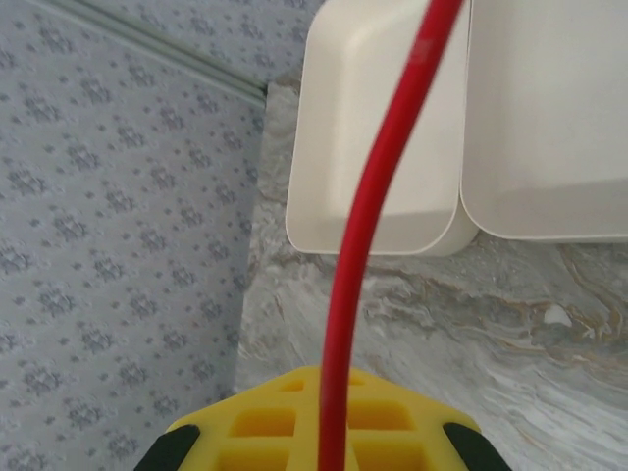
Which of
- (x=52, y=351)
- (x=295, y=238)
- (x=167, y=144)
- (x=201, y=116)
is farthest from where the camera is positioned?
(x=201, y=116)

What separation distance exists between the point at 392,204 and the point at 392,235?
0.043 metres

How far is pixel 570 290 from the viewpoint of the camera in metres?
0.332

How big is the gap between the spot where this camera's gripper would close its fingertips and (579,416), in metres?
0.330

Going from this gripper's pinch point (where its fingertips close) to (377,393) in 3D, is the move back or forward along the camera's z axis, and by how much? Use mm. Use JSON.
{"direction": "back", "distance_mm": 20}

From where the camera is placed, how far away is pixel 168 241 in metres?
0.700

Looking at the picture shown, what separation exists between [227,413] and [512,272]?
36.7cm

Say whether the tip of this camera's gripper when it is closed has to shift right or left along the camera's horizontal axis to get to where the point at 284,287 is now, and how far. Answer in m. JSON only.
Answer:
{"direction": "left", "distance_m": 0.053}

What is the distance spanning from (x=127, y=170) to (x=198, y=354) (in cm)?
36.2

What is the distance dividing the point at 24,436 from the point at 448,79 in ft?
2.470

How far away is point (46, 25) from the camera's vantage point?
1.938ft

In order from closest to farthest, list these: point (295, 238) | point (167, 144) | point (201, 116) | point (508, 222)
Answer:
point (508, 222), point (295, 238), point (167, 144), point (201, 116)

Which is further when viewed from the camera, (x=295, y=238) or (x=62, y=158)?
(x=62, y=158)

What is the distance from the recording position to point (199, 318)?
2.405 ft

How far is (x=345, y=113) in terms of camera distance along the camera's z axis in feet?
1.914

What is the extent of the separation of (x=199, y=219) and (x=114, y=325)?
239mm

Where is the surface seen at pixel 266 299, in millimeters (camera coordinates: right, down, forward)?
(-85, 111, 668)

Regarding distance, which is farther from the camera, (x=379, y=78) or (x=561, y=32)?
(x=379, y=78)

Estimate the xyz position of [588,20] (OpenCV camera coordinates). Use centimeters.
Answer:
(25.3, -20.0, 35.2)

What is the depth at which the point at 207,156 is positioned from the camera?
0.761 meters

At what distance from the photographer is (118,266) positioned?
0.641 meters

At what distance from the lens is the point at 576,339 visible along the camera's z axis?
32.3 cm

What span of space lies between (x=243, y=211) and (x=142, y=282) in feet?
0.809

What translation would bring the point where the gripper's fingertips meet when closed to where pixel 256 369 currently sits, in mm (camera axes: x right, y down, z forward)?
(-102, 193, 562)

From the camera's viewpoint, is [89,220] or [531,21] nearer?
[531,21]

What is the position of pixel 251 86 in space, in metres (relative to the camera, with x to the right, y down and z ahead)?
(-0.135, -0.317, 0.811)

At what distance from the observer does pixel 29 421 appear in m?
0.551
